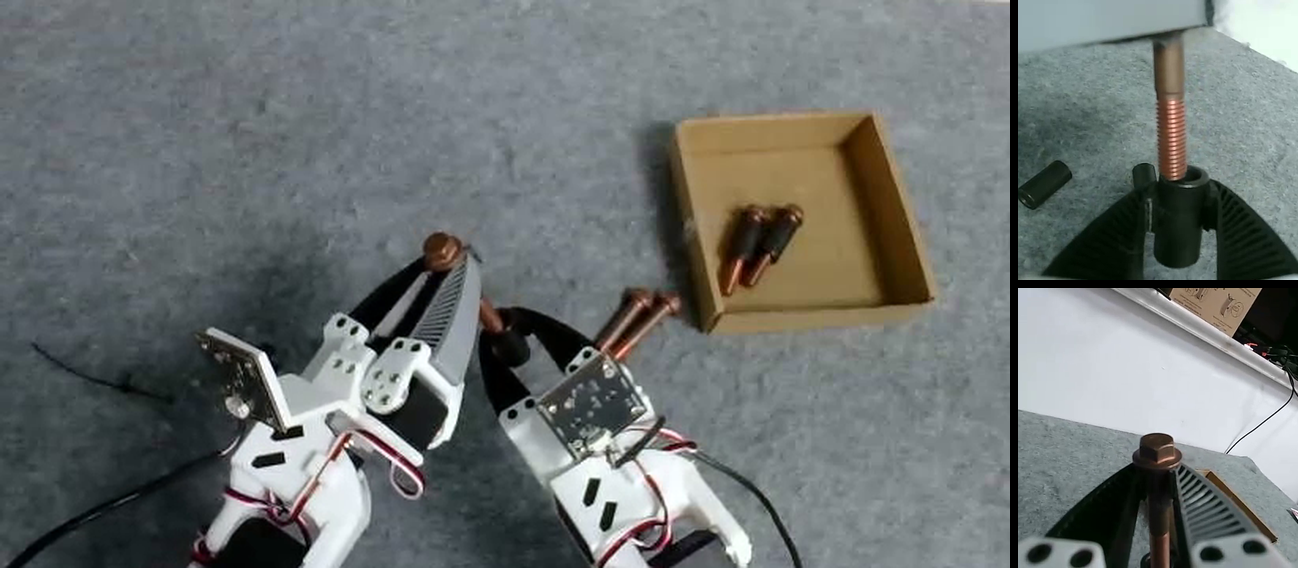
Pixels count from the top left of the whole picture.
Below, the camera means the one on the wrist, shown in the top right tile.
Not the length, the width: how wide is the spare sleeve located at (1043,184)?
17 mm

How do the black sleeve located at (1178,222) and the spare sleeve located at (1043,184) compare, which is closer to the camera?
the black sleeve

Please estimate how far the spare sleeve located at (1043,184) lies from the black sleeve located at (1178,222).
140 mm

